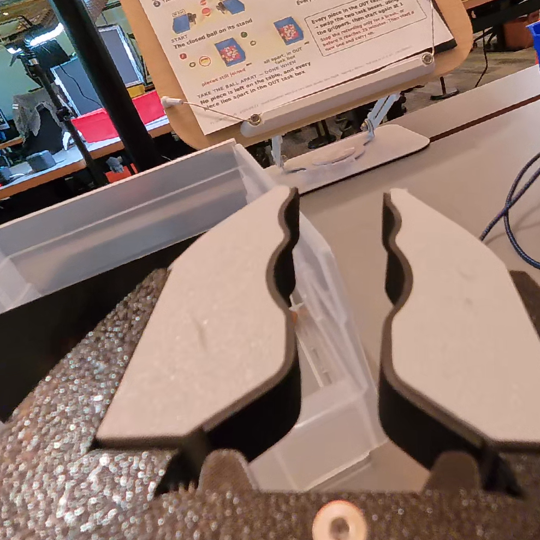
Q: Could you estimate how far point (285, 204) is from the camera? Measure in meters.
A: about 0.114 m
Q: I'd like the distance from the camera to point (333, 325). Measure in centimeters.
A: about 17.9 cm
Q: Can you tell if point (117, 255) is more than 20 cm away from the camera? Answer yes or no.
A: yes
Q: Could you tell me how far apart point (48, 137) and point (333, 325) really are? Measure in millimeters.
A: about 3203 mm
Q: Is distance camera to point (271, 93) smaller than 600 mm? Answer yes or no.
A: yes
